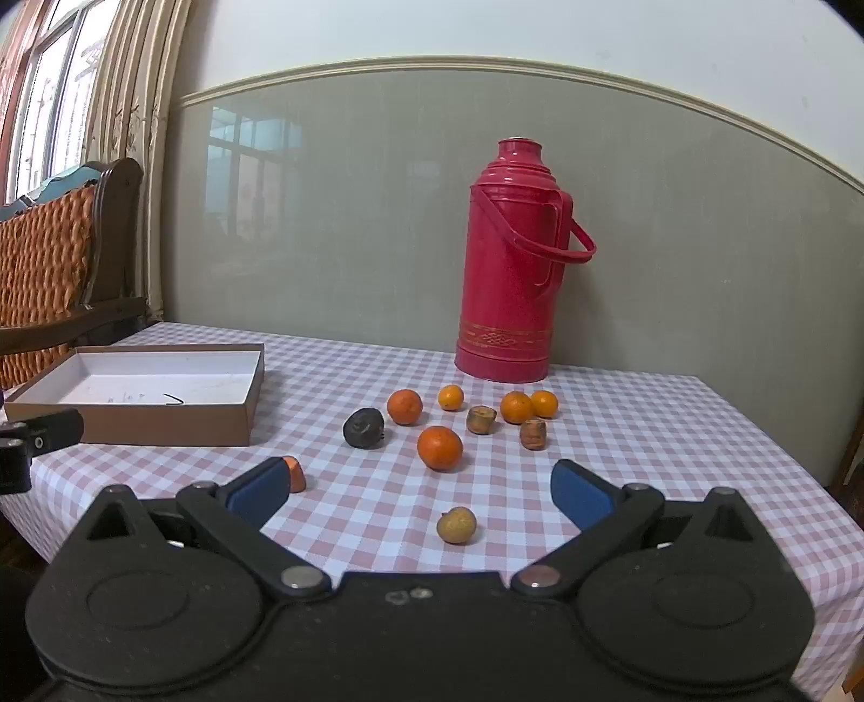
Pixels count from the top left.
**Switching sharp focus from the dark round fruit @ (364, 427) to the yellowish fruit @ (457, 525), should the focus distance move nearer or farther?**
nearer

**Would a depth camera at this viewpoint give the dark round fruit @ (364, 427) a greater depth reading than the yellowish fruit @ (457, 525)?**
yes

